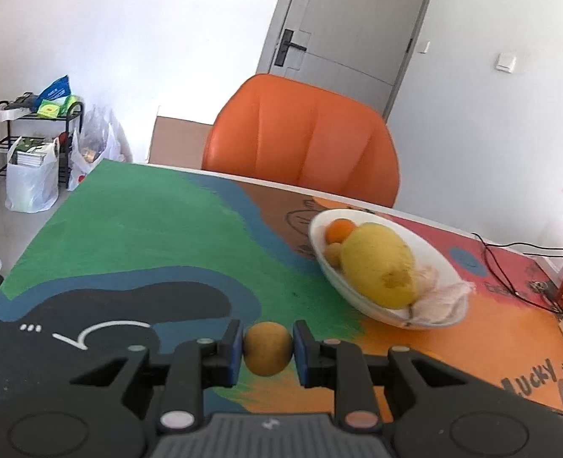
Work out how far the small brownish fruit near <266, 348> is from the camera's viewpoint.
4.9in

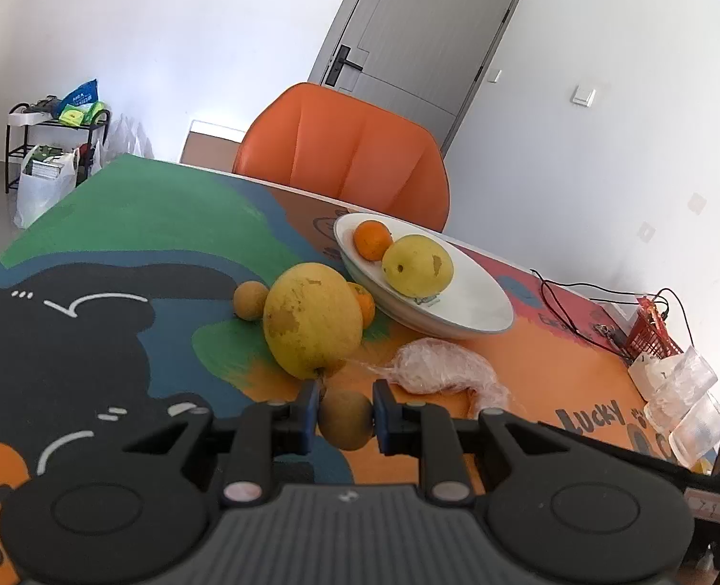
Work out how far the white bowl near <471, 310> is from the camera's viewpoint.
14.5in

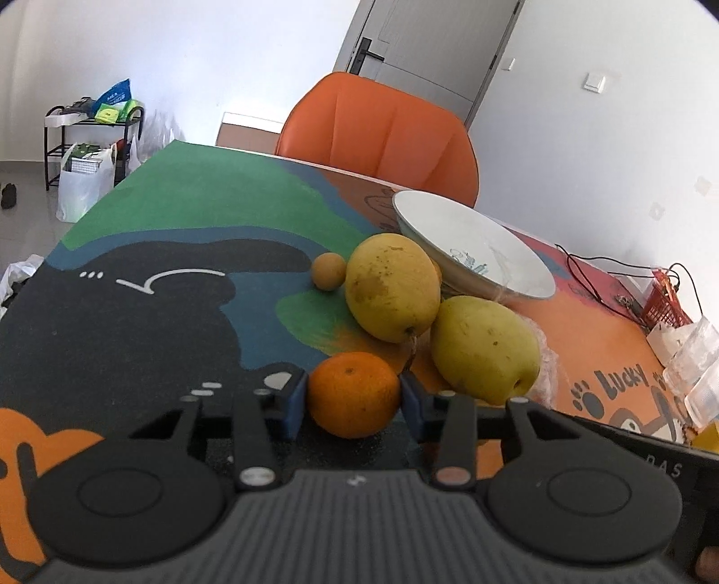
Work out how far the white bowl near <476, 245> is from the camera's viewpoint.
15.6in

